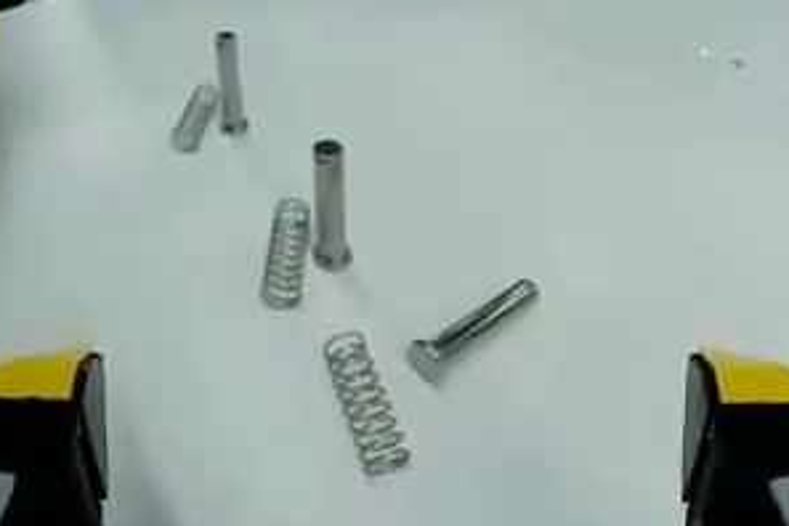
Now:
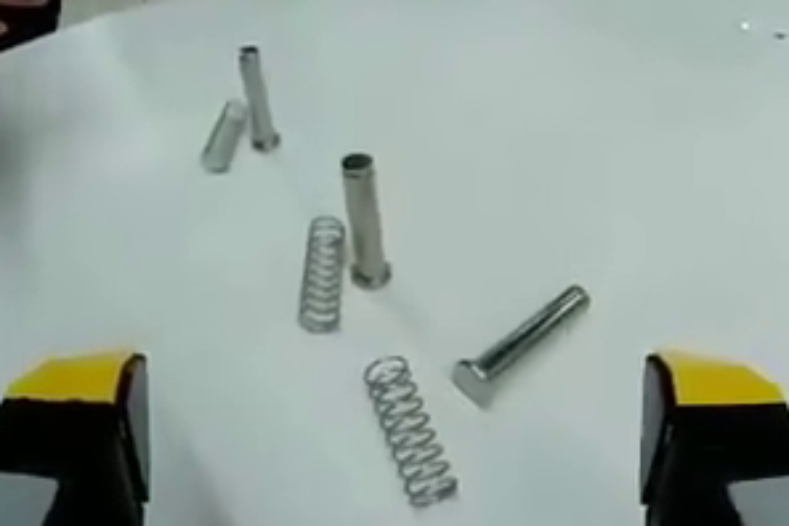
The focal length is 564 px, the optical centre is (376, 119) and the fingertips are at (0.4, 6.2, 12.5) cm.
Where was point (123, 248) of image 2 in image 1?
[92, 221]
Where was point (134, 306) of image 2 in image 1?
[100, 282]
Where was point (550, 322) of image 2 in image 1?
[500, 311]
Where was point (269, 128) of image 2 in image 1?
[239, 113]
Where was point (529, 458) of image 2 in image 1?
[478, 435]
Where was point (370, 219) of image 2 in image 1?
[336, 203]
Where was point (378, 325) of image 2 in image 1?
[338, 304]
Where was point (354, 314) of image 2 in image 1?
[315, 293]
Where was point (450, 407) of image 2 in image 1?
[404, 383]
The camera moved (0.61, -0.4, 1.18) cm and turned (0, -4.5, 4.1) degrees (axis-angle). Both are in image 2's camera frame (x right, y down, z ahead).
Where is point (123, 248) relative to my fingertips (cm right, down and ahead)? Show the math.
Same point in image 1: (92, 221)
Lens distortion: too large to triangulate
Depth ≈ 24.7 cm
Right of the camera ≈ -12.2 cm
Down from the camera ≈ 6.2 cm
From the fingertips = (right, down, depth) − fingertips = (-12.2, 6.2, 24.7) − (0.4, 6.2, 12.5) = (-12.6, 0.0, 12.2) cm
Between the fingers? no
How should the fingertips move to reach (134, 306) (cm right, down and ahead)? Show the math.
Same point in image 1: (100, 282)
Lens distortion: too large to triangulate
Depth ≈ 21.5 cm
Right of the camera ≈ -10.3 cm
Down from the camera ≈ 8.0 cm
From the fingertips = (right, down, depth) − fingertips = (-10.3, 8.0, 21.5) − (0.4, 6.2, 12.5) = (-10.7, 1.8, 9.0) cm
Between the fingers? no
